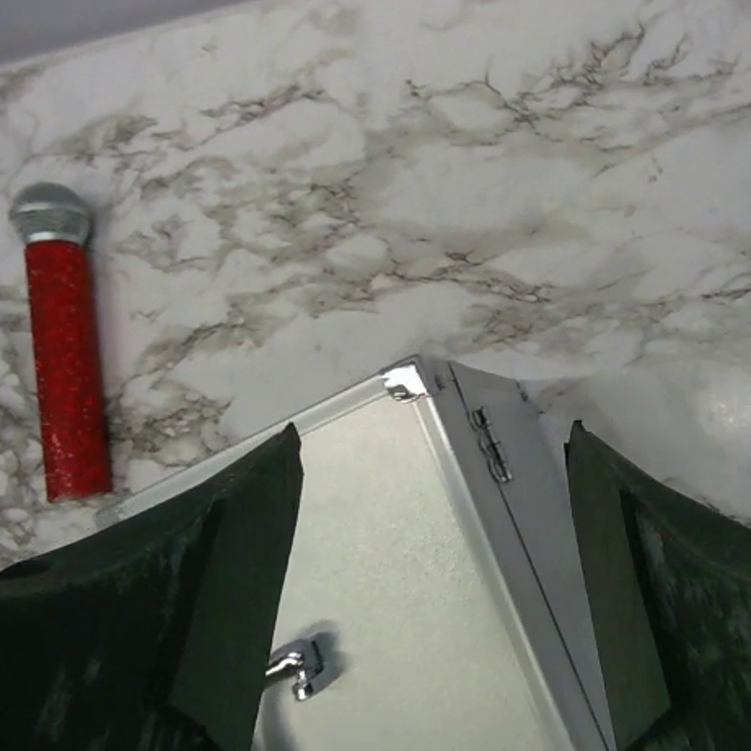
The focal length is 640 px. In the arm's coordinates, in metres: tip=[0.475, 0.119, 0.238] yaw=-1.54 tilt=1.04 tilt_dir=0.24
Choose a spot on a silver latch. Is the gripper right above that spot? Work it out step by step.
Silver latch: at (481, 421)
Spot straight below the gripper: (577, 447)
Offset right in the picture ~ -0.016 m
Offset up in the picture ~ 0.009 m
Picture right, in the arm's axes = (cos(yaw), sin(yaw)) = (cos(-1.54), sin(-1.54)) = (0.031, -1.000)
Picture up, in the arm's axes = (-sin(yaw), cos(yaw)) = (1.000, 0.031)
Move = offset right * picture right + offset up * picture up = -0.016 * (0.031, -1.000) + 0.009 * (1.000, 0.031) = (0.009, 0.016) m
New position = tip + move = (0.475, 0.119) + (0.009, 0.016) = (0.484, 0.135) m
Distance to move = sqrt(0.009**2 + 0.016**2) = 0.018 m
Lined up (within 0.02 m)? 0.018 < 0.02, so yes
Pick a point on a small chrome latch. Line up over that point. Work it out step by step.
Small chrome latch: at (300, 662)
Spot straight below the gripper: (577, 447)
Offset right in the picture ~ -0.072 m
Offset up in the picture ~ -0.073 m
Picture right, in the arm's axes = (cos(yaw), sin(yaw)) = (cos(-1.54), sin(-1.54)) = (0.031, -1.000)
Picture up, in the arm's axes = (-sin(yaw), cos(yaw)) = (1.000, 0.031)
Move = offset right * picture right + offset up * picture up = -0.072 * (0.031, -1.000) + (-0.073) * (1.000, 0.031) = (-0.075, 0.070) m
New position = tip + move = (0.475, 0.119) + (-0.075, 0.070) = (0.400, 0.189) m
Distance to move = sqrt((-0.075)**2 + 0.070**2) = 0.103 m
Already lined up (within 0.02 m)? 0.103 >= 0.02, so no
